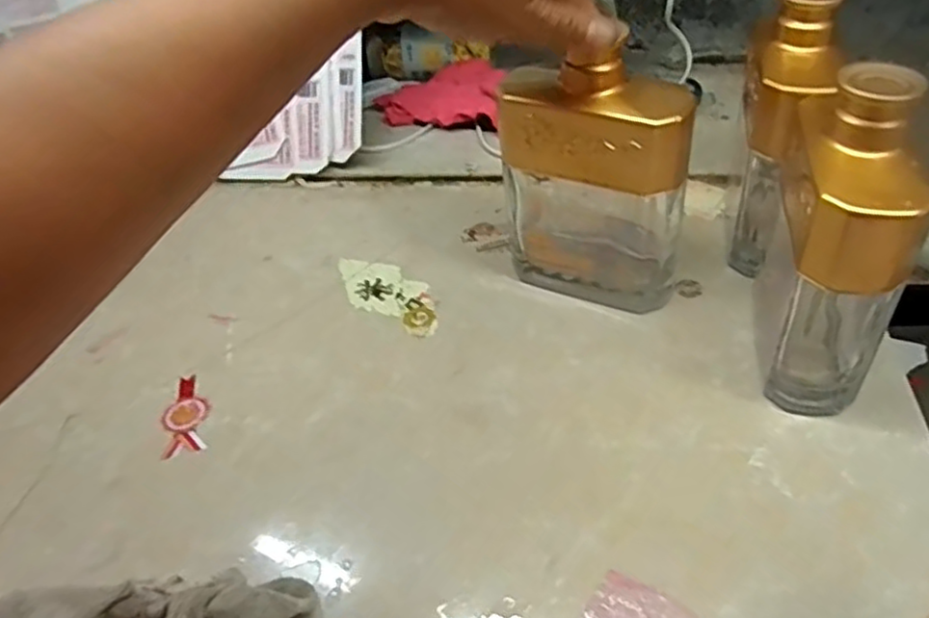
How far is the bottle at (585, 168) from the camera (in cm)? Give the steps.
Endpoints: (617, 52), (617, 309)
Real size ≈ 15.9 cm
Size in pixels = 309 − 52 = 257 px
Focal length ≈ 670 px
Depth = focal length × real size ÷ size in pixels = 670 × 15.9 ÷ 257 = 41.5 cm
